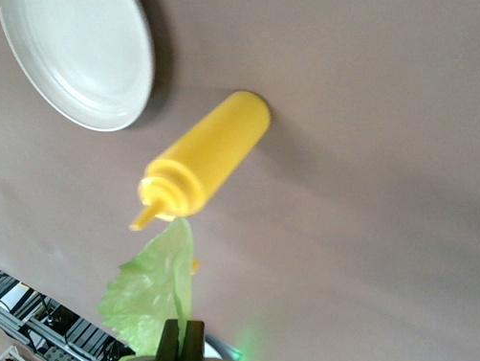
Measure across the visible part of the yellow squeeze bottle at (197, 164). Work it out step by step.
Real span ≈ 4.7 cm
Opposite edges: (176, 139), (218, 189)
Apparent span = √((218 - 176)² + (189 - 139)²) = 65 px
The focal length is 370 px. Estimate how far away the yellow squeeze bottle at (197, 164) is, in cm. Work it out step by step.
Distance = focal length · real span / apparent span = 370 · 4.7 / 65 = 26.8 cm
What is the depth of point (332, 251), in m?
0.401
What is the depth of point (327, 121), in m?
0.318
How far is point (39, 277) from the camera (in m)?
0.890
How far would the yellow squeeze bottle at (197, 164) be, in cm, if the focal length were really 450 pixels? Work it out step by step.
Distance = focal length · real span / apparent span = 450 · 4.7 / 65 = 32.5 cm
